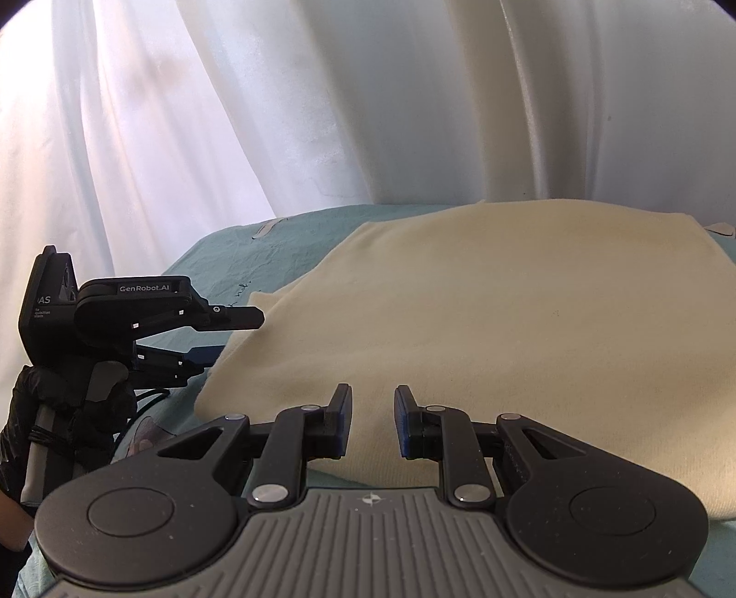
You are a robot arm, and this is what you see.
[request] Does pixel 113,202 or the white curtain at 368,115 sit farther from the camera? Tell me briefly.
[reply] Pixel 113,202, I'd say.
